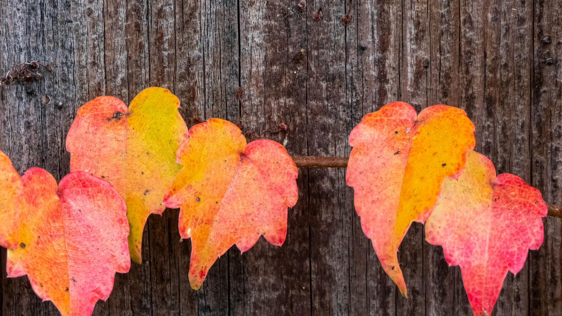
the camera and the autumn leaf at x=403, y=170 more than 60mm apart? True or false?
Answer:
true
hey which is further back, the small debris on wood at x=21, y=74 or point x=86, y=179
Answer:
the small debris on wood at x=21, y=74
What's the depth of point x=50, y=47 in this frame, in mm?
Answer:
171mm
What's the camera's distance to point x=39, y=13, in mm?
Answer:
170mm
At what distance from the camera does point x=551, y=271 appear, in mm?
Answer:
172mm
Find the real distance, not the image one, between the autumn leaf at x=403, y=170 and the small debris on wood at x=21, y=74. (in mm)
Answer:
133mm
